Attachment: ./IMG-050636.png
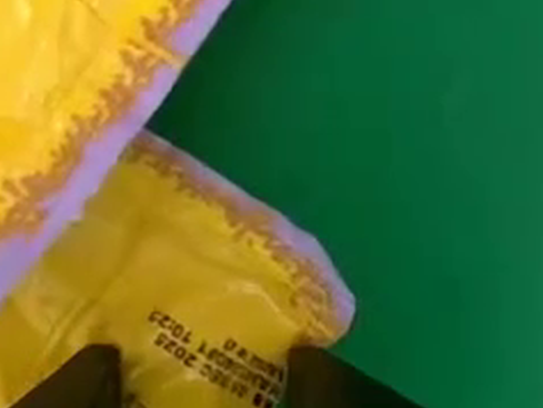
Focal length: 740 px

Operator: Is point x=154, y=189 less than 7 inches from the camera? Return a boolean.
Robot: true
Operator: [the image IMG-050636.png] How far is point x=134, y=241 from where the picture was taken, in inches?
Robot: Roughly 3.9 inches from the viewpoint.
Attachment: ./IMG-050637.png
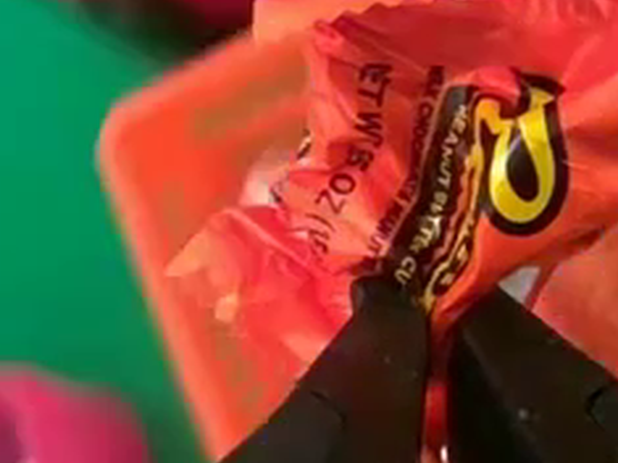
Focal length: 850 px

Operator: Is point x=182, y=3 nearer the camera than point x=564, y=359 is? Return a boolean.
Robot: false
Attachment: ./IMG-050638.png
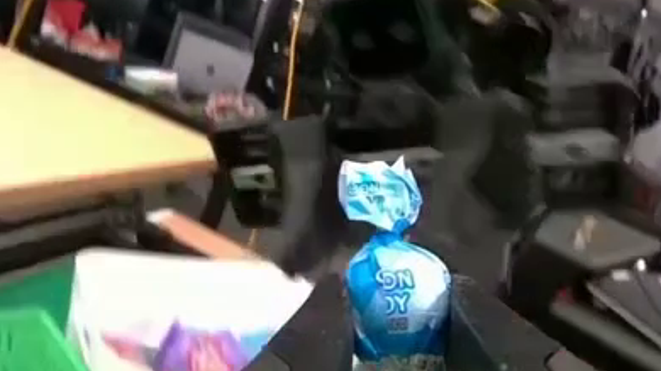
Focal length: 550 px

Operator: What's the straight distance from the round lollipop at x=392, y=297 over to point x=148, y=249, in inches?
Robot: About 22.4 inches apart.
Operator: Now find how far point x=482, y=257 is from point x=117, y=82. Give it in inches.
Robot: It's about 73.4 inches.
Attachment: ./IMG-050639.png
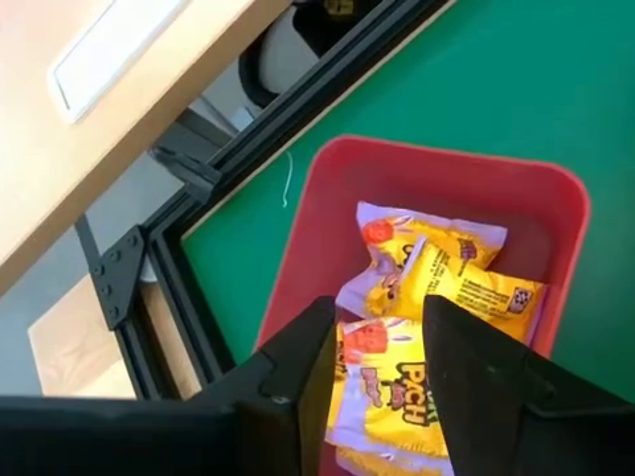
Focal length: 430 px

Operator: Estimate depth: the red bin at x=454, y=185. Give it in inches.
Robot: Its depth is about 8.4 inches.
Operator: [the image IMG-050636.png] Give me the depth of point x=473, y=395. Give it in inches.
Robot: 4.7 inches from the camera.
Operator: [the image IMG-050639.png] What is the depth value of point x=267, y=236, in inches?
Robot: Approximately 12.2 inches.
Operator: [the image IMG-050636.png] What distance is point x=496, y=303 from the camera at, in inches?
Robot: Estimated at 4.8 inches.
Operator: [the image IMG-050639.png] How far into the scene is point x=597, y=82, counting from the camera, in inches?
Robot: Estimated at 9.1 inches.
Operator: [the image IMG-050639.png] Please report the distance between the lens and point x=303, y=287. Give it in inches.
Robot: That's 9.0 inches.
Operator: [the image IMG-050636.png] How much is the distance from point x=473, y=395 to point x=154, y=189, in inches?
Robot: I get 2.3 inches.
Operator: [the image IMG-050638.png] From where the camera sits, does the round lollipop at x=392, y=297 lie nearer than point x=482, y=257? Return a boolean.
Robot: true
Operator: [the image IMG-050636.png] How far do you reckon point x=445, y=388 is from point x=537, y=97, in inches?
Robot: I'd say 1.8 inches.
